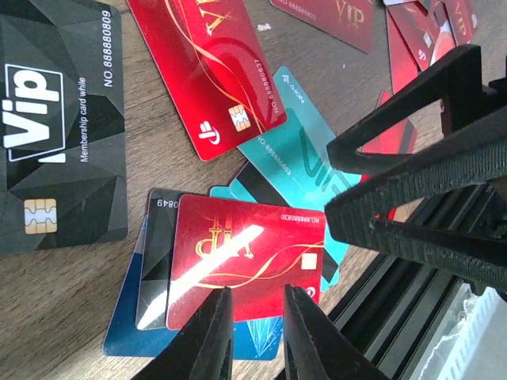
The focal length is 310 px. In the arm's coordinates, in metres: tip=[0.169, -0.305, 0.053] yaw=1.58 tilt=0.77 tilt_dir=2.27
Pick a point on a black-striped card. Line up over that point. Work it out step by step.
Black-striped card: at (157, 262)
Spot straight below the gripper: (198, 278)
Gap right in the picture ≈ -0.017 m
Gap up in the picture ≈ 0.009 m
Picture right, in the arm's axes = (cos(yaw), sin(yaw)) = (cos(1.58), sin(1.58)) = (-0.009, 1.000)
Picture up, in the arm's axes = (-sin(yaw), cos(yaw)) = (-1.000, -0.009)
Move = gap right × picture right + gap up × picture up = -0.017 × (-0.009, 1.000) + 0.009 × (-1.000, -0.009) = (-0.009, -0.017) m
Goal = tip + move = (0.169, -0.305) + (-0.009, -0.017) = (0.160, -0.322) m
Length of the move = √((-0.009)² + (-0.017)²) = 0.019 m
Lined up before the move (within 0.02 m)? 0.019 < 0.02, so yes
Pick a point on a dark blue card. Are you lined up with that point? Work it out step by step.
Dark blue card: at (131, 336)
Spot straight below the gripper: (198, 278)
Gap right in the picture ≈ -0.027 m
Gap up in the picture ≈ -0.018 m
Picture right, in the arm's axes = (cos(yaw), sin(yaw)) = (cos(1.58), sin(1.58)) = (-0.009, 1.000)
Picture up, in the arm's axes = (-sin(yaw), cos(yaw)) = (-1.000, -0.009)
Move = gap right × picture right + gap up × picture up = -0.027 × (-0.009, 1.000) + (-0.018) × (-1.000, -0.009) = (0.018, -0.027) m
Goal = tip + move = (0.169, -0.305) + (0.018, -0.027) = (0.187, -0.332) m
Length of the move = √(0.018² + (-0.027)²) = 0.032 m
Lined up (within 0.02 m)? 0.032 ≥ 0.02, so no
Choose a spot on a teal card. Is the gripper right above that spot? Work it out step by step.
Teal card: at (305, 151)
Spot straight below the gripper: (198, 278)
Gap right in the picture ≈ 0.063 m
Gap up in the picture ≈ 0.058 m
Picture right, in the arm's axes = (cos(yaw), sin(yaw)) = (cos(1.58), sin(1.58)) = (-0.009, 1.000)
Picture up, in the arm's axes = (-sin(yaw), cos(yaw)) = (-1.000, -0.009)
Move = gap right × picture right + gap up × picture up = 0.063 × (-0.009, 1.000) + 0.058 × (-1.000, -0.009) = (-0.059, 0.062) m
Goal = tip + move = (0.169, -0.305) + (-0.059, 0.062) = (0.110, -0.243) m
Length of the move = √((-0.059)² + 0.062²) = 0.086 m
Lined up (within 0.02 m)? 0.086 ≥ 0.02, so no
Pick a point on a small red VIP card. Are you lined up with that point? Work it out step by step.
Small red VIP card: at (238, 256)
Spot straight below the gripper: (198, 278)
Gap right in the picture ≈ 0.019 m
Gap up in the picture ≈ 0.007 m
Picture right, in the arm's axes = (cos(yaw), sin(yaw)) = (cos(1.58), sin(1.58)) = (-0.009, 1.000)
Picture up, in the arm's axes = (-sin(yaw), cos(yaw)) = (-1.000, -0.009)
Move = gap right × picture right + gap up × picture up = 0.019 × (-0.009, 1.000) + 0.007 × (-1.000, -0.009) = (-0.007, 0.019) m
Goal = tip + move = (0.169, -0.305) + (-0.007, 0.019) = (0.162, -0.286) m
Length of the move = √((-0.007)² + 0.019²) = 0.02025 m
Lined up (within 0.02 m)? 0.02025 ≥ 0.02, so no
